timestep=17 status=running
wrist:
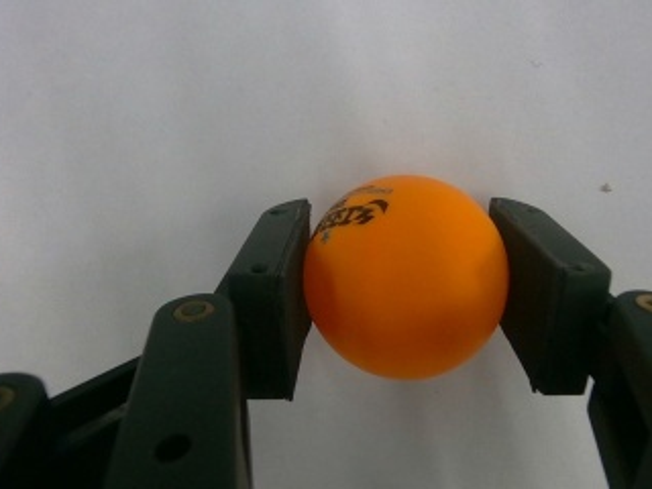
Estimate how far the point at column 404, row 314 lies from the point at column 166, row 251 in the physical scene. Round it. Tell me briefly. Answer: Looks like 7 centimeters.
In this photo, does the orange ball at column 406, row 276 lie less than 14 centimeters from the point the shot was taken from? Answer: yes
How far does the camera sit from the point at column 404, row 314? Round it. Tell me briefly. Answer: Roughly 7 centimeters.
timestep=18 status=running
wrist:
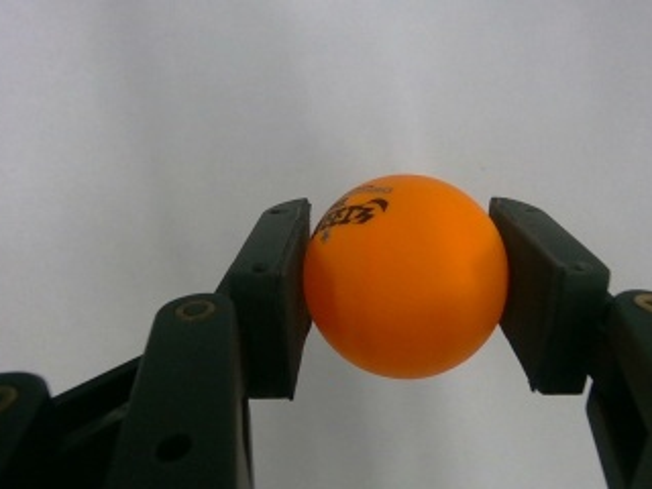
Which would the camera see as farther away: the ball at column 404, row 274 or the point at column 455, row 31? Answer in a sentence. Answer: The point at column 455, row 31 sits farther back.
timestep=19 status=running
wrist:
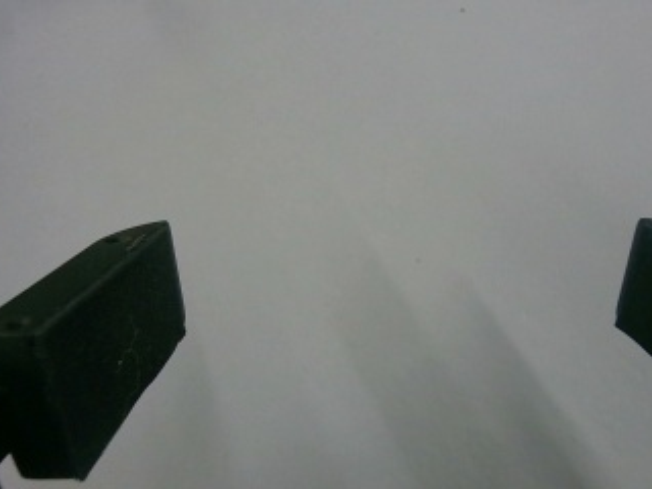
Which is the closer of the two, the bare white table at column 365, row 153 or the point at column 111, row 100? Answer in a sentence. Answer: The bare white table at column 365, row 153 is nearer.
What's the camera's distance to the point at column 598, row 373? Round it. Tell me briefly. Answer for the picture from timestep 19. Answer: Looks like 12 centimeters.
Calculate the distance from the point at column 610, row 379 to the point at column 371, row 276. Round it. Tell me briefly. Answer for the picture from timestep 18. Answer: Just about 4 centimeters.
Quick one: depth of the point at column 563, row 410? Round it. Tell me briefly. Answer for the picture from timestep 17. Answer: Close to 10 centimeters.
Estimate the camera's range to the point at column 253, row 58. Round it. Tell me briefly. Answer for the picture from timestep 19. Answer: Depth: 23 centimeters.
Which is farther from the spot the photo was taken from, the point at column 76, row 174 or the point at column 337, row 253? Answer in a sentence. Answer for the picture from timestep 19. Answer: The point at column 76, row 174 is more distant.
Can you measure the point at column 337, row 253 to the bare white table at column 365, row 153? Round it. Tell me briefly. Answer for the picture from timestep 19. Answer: Somewhere around 5 centimeters.
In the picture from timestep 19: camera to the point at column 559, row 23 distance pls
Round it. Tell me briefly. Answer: Estimated at 20 centimeters.
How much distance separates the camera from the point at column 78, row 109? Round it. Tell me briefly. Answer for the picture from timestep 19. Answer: Looks like 23 centimeters.
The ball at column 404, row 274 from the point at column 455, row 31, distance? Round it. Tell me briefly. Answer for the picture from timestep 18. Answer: About 13 centimeters.
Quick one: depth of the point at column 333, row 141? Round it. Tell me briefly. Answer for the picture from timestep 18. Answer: Estimated at 17 centimeters.
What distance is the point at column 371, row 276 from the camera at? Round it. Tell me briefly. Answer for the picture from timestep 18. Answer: Somewhere near 8 centimeters.
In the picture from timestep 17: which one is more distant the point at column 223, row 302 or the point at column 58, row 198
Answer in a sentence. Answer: My answer is the point at column 58, row 198.
